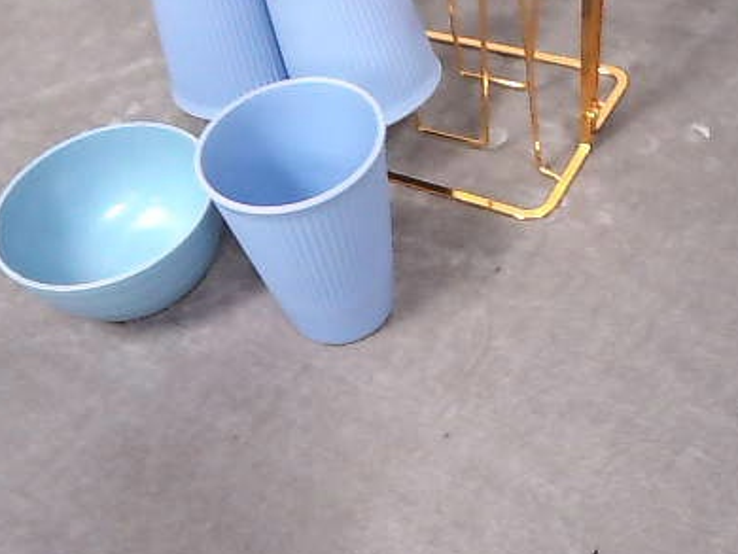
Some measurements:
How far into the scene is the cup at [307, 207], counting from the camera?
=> Approximately 335 mm
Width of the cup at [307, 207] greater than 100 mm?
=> No
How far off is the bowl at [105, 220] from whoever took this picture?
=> Approximately 488 mm
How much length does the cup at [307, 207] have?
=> Approximately 119 mm
